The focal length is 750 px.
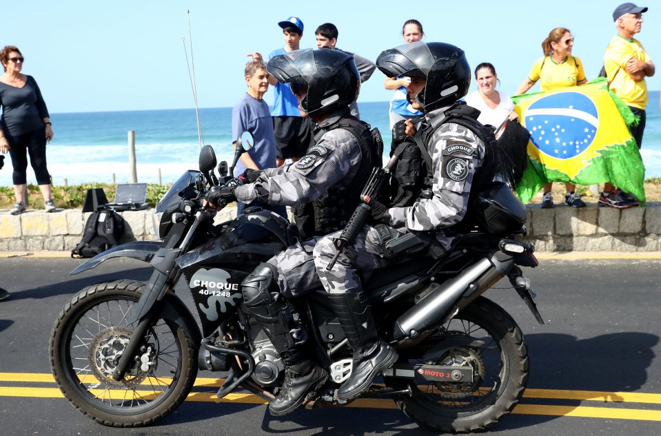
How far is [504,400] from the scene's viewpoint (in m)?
3.89

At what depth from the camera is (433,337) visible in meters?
3.92

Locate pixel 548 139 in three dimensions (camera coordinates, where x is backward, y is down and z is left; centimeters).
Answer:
(-766, -80, -222)

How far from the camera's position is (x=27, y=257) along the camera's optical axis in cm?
804

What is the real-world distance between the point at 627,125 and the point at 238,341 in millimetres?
5334

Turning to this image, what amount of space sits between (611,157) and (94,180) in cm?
2558

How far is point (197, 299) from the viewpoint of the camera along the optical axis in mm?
3785

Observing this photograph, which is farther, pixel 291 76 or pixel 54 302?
pixel 54 302

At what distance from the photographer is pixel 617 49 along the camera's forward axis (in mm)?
7844

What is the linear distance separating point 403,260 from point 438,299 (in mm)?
266

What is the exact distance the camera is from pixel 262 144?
23.1 feet

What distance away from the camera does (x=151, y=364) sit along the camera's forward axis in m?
4.03

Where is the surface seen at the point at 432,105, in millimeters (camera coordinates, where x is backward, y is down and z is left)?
(-3879, -583, -526)

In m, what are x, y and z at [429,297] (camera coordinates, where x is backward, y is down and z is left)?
(-3.77, 0.40, -0.50)

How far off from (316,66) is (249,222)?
0.87m

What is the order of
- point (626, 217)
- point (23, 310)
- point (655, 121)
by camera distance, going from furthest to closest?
1. point (655, 121)
2. point (626, 217)
3. point (23, 310)

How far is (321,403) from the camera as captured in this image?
3.82m

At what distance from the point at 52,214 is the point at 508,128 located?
5004 mm

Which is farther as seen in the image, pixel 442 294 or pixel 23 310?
pixel 23 310

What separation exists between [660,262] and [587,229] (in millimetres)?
763

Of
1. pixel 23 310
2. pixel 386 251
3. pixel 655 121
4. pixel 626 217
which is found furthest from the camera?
pixel 655 121

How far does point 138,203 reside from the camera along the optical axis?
859 cm
